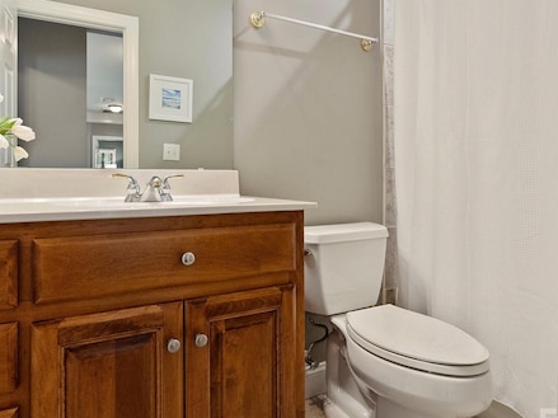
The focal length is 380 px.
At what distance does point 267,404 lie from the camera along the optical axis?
1059 millimetres

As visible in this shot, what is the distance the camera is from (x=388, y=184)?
1911 mm

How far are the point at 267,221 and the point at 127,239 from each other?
14.2 inches

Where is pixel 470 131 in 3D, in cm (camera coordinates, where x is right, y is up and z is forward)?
(71, 29, 143)

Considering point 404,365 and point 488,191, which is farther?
point 488,191

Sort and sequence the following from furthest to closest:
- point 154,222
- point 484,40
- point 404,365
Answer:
point 484,40 > point 404,365 > point 154,222

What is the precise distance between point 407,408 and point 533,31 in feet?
4.08

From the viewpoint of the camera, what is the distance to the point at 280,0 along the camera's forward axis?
1.58 metres

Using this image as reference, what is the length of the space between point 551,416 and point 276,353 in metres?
0.87

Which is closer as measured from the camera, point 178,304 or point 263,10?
point 178,304

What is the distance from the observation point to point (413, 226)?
1705mm

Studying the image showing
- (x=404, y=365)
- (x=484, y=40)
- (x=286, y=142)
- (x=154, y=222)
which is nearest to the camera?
(x=154, y=222)

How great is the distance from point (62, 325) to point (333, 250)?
0.96m

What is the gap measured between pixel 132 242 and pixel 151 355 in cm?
26

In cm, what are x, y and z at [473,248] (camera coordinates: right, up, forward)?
(71, -14, 146)

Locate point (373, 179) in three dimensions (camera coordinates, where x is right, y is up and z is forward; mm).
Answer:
(459, 150, 1902)

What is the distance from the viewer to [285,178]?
65.5 inches

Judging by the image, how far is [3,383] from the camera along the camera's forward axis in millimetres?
744

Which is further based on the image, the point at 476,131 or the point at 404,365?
the point at 476,131

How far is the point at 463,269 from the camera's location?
4.93ft

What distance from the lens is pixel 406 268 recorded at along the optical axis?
175 centimetres

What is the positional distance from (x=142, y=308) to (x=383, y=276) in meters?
1.22

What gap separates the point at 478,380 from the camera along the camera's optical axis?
3.65 feet
